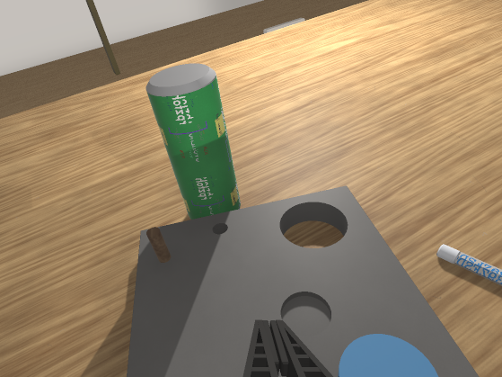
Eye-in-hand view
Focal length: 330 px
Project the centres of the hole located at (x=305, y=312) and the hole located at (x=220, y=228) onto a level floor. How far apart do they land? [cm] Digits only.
10.3
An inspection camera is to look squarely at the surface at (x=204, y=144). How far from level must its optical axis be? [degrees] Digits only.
0
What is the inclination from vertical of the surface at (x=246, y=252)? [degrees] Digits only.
90
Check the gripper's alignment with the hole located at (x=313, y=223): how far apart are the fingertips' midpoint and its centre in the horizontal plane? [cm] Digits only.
12.8
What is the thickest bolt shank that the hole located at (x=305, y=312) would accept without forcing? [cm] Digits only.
3.1
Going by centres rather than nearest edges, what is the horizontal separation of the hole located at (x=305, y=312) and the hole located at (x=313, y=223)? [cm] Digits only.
8.1
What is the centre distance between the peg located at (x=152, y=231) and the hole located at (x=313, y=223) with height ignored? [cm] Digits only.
12.2
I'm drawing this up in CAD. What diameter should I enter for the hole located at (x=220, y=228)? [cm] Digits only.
1.3
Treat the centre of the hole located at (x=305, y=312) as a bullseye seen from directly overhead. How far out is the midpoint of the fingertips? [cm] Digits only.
4.8
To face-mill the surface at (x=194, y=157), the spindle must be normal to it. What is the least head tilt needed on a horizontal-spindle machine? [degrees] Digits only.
0
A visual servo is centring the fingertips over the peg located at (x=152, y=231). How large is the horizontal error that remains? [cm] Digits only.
13.0
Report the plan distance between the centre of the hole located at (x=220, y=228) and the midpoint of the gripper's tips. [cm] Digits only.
13.3
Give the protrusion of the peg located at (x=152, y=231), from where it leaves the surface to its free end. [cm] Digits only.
2.9
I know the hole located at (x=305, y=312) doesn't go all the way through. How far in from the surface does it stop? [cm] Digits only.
0.5
